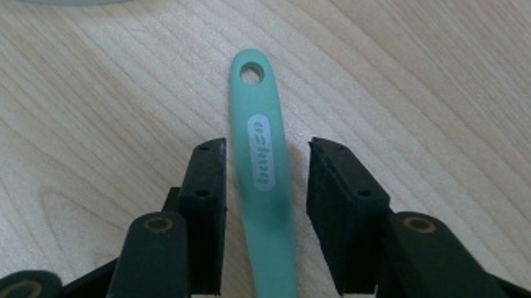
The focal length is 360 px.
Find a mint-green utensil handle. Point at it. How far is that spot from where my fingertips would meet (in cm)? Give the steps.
Where the fingertips would meet: at (266, 165), depth ≈ 11.2 cm
Mint-green utensil handle: at (261, 160), depth ≈ 11.4 cm
Forward = object depth - fingertip depth = 11.4 - 11.2 = 0.2 cm
Right of the fingertips ≈ -0.2 cm
Down from the fingertips ≈ -0.1 cm
Straight-line distance = √(forward² + right² + down²) = √(0.2² + (-0.2)² + (-0.1)²) = 0.3 cm
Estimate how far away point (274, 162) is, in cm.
11.4
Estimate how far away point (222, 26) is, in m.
0.123
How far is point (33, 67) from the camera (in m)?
0.119
